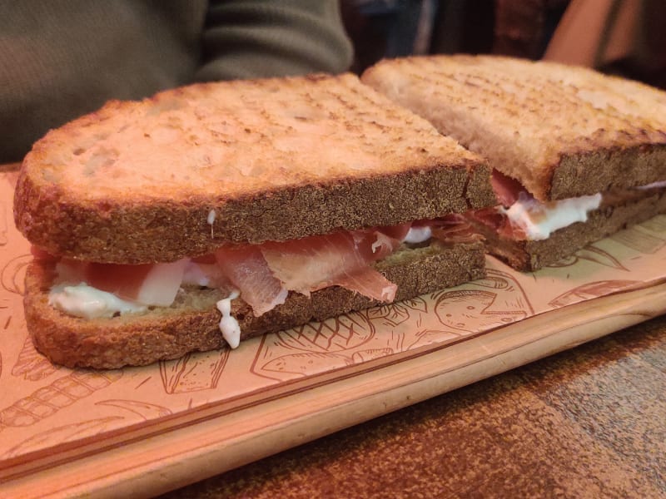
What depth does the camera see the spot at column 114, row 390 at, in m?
0.194 m

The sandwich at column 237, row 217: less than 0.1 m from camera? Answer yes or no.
No

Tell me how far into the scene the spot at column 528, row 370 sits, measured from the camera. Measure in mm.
224 mm

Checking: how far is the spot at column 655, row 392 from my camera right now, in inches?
8.5 in

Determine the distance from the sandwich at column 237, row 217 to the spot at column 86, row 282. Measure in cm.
4.3 cm

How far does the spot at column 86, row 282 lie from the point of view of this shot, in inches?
8.1 in

